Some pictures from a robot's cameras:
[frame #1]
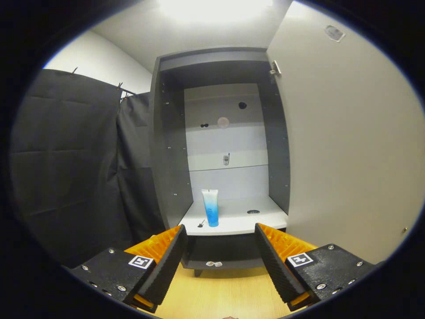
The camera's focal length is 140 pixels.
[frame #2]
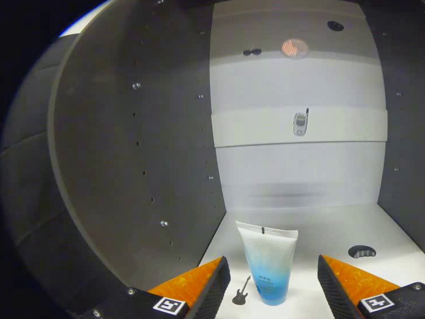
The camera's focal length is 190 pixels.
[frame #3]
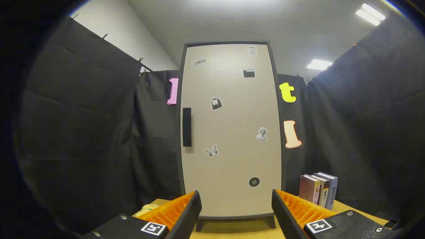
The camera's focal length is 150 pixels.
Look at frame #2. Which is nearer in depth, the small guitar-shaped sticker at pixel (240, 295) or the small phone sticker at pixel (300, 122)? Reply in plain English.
Out of the small guitar-shaped sticker at pixel (240, 295) and the small phone sticker at pixel (300, 122), closest to the camera is the small guitar-shaped sticker.
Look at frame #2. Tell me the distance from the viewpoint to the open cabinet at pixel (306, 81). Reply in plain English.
The open cabinet at pixel (306, 81) appears at a camera distance of 11.3 inches.
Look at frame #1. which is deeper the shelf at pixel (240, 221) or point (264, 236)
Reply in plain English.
Between the shelf at pixel (240, 221) and point (264, 236), the greater distance from the camera belongs to the shelf at pixel (240, 221).
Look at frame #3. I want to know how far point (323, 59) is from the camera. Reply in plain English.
The distance between the camera and point (323, 59) comes out to 81.9 inches.
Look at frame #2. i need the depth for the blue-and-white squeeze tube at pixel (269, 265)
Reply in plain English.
The camera is separated from the blue-and-white squeeze tube at pixel (269, 265) by 4.6 inches.
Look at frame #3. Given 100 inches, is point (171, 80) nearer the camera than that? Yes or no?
yes
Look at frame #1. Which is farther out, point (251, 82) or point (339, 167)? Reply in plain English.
In terms of distance to the camera, between point (251, 82) and point (339, 167) the larger belongs to point (251, 82).
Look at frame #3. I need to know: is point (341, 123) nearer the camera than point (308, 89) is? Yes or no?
yes
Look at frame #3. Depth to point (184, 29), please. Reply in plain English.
Point (184, 29) is at a depth of 74.9 inches.
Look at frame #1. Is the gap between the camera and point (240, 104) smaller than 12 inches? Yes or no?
no
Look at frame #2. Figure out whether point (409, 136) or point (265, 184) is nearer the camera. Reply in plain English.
Depth-wise, of point (265, 184) and point (409, 136), the nearer is point (409, 136).
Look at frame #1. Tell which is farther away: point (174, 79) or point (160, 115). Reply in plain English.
Of point (174, 79) and point (160, 115), the one with the larger depth is point (174, 79).
